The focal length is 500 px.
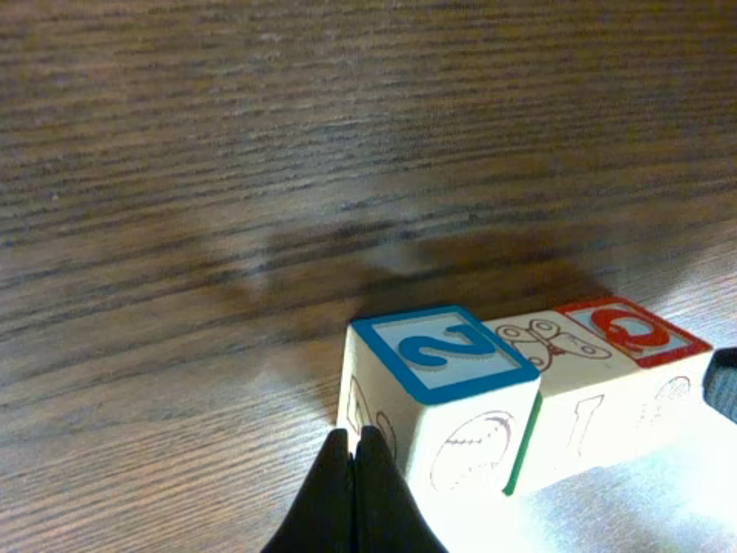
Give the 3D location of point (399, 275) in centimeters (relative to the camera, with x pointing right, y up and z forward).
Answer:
(0.7, 0.0, 11.0)

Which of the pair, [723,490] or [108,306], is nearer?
[108,306]

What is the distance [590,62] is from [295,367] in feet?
0.303

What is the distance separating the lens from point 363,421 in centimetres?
10.6

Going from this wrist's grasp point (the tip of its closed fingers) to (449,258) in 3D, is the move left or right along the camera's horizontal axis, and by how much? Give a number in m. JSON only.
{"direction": "right", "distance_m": 0.021}

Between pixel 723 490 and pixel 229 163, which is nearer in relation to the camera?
pixel 229 163

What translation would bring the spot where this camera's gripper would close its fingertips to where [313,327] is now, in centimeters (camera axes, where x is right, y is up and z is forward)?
(-0.9, 2.3, 1.0)

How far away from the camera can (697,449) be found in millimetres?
232

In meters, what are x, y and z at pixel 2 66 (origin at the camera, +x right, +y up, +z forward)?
(-0.049, 0.028, 0.065)

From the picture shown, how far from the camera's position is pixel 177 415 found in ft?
0.326

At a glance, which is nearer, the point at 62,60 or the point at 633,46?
the point at 62,60

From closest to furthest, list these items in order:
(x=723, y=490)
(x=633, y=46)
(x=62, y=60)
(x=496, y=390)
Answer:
(x=62, y=60) < (x=496, y=390) < (x=633, y=46) < (x=723, y=490)

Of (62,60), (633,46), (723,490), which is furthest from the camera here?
(723,490)

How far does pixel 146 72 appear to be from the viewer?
2.87 inches

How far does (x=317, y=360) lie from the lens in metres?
0.109

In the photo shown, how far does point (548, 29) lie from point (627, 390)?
0.263 feet

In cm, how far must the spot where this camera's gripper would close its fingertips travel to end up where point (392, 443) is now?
0.8

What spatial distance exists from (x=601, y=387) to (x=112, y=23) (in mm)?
112

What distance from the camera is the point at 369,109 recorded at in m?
0.091

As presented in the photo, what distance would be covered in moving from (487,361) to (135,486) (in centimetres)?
7.7

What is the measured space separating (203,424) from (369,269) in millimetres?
47

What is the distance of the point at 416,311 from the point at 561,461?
4.7 centimetres

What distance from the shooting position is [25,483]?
9.1cm

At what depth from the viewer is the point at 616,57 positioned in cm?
11.2

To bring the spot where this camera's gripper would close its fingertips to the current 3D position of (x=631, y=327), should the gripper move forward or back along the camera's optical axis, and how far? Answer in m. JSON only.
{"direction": "forward", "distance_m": 0.036}

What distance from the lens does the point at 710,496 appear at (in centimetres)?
27.0

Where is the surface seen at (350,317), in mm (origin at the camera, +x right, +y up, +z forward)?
(-4, -9, 109)
